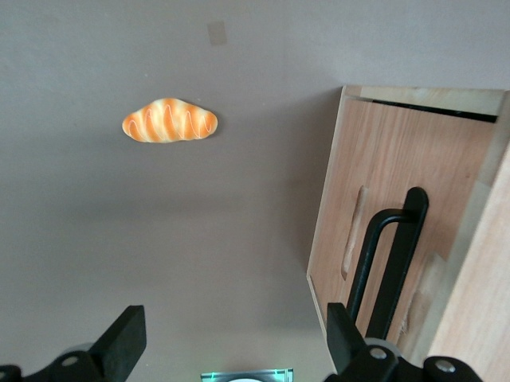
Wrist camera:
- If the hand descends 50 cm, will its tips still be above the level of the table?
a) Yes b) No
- b
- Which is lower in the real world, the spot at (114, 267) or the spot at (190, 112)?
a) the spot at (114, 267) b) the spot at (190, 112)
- a
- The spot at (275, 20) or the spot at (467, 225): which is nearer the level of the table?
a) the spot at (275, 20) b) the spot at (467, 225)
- a
